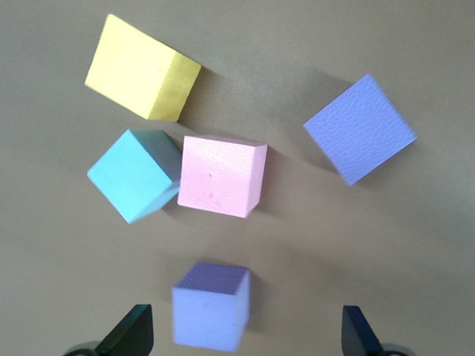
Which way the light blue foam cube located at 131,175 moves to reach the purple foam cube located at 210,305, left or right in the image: right.
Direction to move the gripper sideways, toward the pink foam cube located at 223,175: left.
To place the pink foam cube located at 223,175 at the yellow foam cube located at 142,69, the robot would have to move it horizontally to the left in the image.
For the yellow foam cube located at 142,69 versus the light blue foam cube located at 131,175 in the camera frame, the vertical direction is up.
